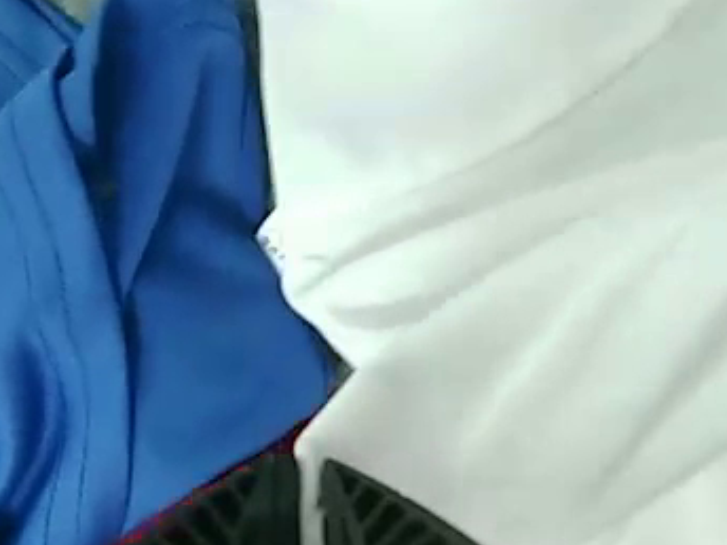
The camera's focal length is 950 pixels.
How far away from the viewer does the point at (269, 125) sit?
0.220 meters, roughly.

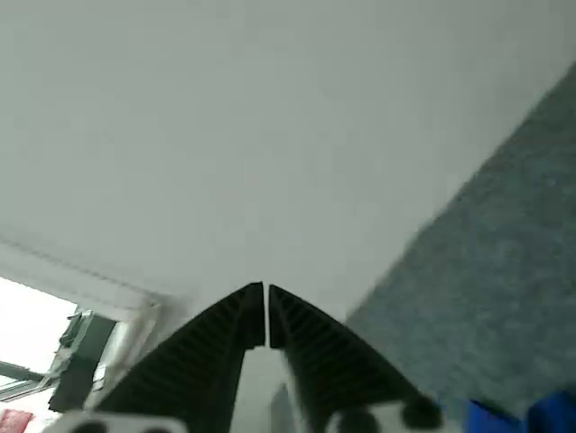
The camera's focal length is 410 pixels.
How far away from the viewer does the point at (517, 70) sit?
0.436 meters, roughly.

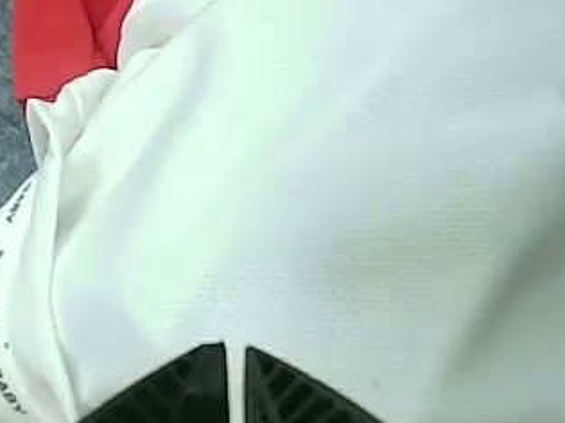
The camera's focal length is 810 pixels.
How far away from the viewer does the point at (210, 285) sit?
0.153 meters, roughly.

